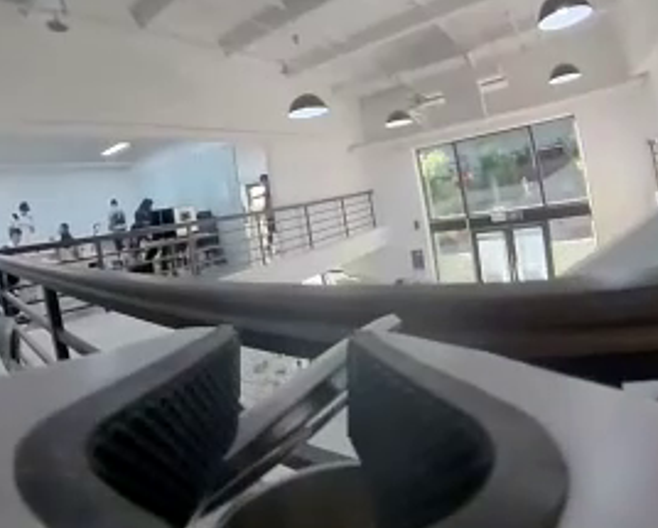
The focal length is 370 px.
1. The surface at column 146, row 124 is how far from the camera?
The depth of the surface at column 146, row 124 is 13.2 feet.
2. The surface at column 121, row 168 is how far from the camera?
The depth of the surface at column 121, row 168 is 16.9 feet.
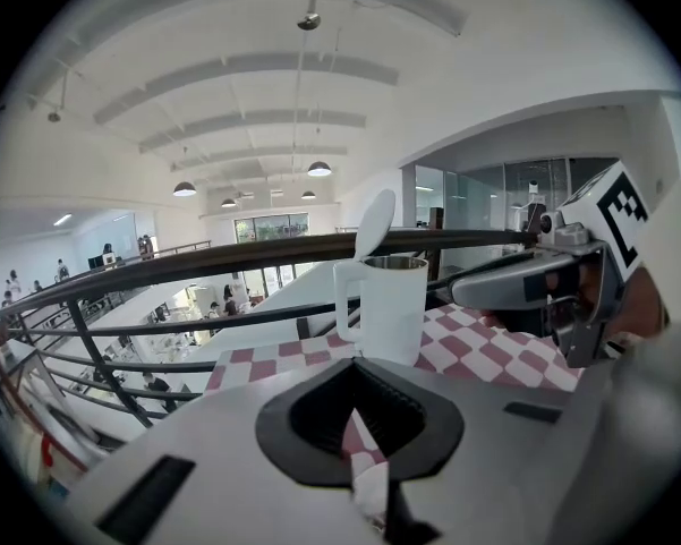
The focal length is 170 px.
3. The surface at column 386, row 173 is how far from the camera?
The depth of the surface at column 386, row 173 is 10.9 feet.
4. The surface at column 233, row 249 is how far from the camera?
The depth of the surface at column 233, row 249 is 1.4 feet.
